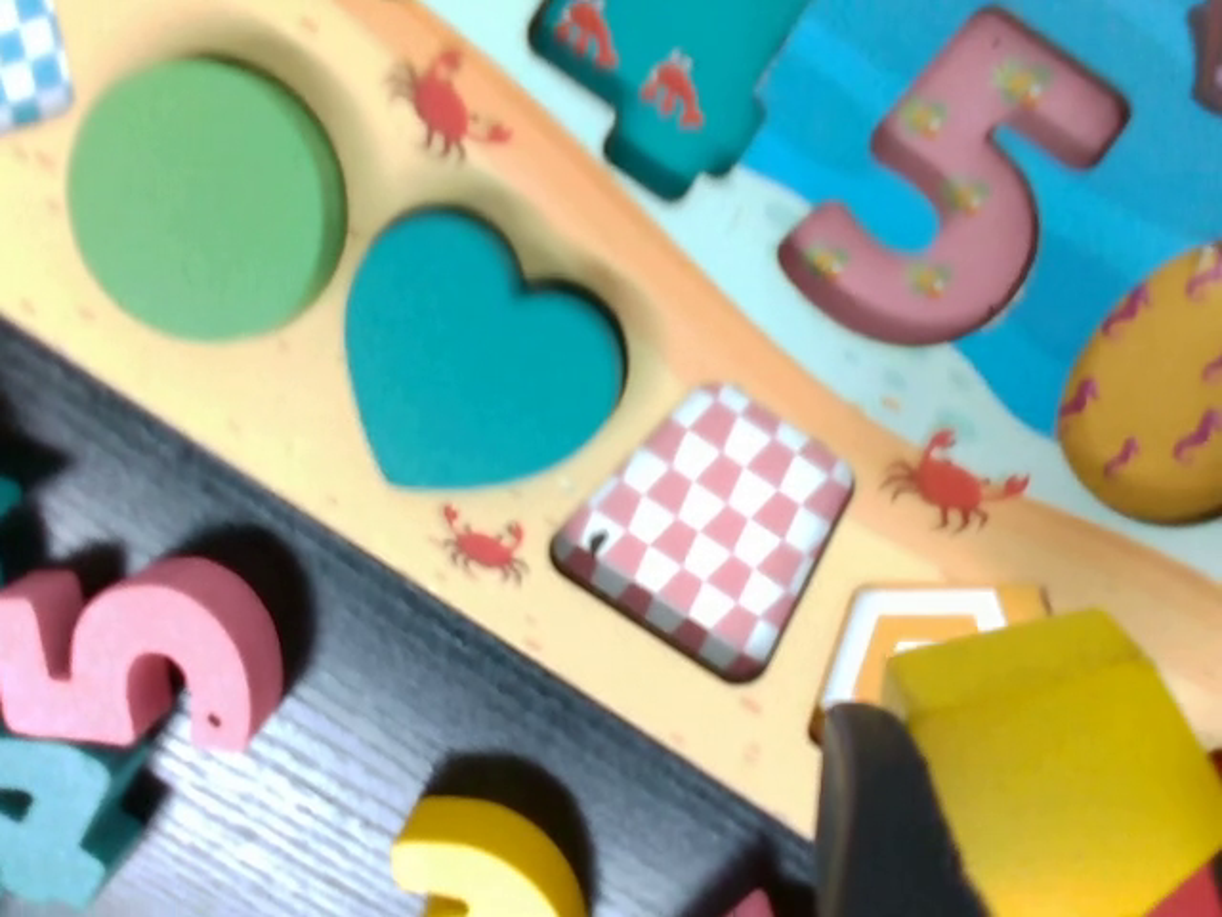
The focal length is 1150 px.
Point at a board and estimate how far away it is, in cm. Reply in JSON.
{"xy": [260, 392], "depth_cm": 16.2}
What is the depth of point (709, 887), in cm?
17.8
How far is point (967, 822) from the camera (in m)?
0.111
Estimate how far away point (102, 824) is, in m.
0.182
